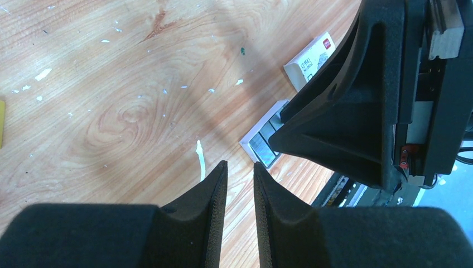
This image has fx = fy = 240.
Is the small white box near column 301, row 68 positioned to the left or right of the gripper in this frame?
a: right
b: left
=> a
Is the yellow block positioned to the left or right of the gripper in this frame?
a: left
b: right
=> a
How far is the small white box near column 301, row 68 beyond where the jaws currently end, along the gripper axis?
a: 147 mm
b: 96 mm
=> b
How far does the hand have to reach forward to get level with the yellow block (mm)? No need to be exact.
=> 6 mm
